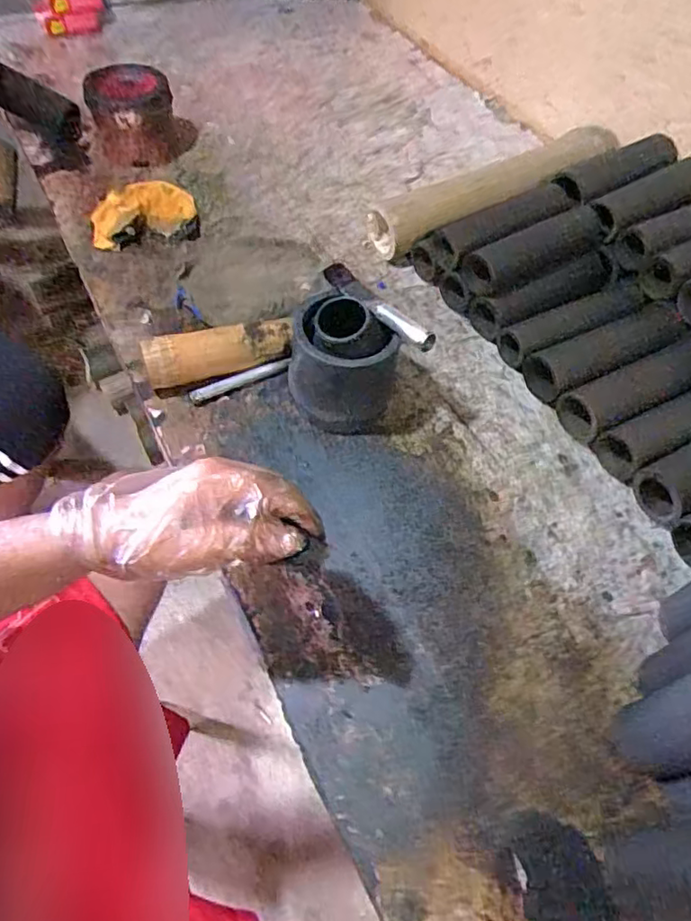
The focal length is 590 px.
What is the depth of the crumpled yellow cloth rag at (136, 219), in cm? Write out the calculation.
Edge pixels: (90, 224), (195, 202)
Real size ~ 13.8 cm
Apparent size = sqrt((195 - 90)**2 + (224 - 202)**2) = 107 px
Depth = focal length * real size / apparent size = 590 * 13.8 / 107 = 76.1 cm
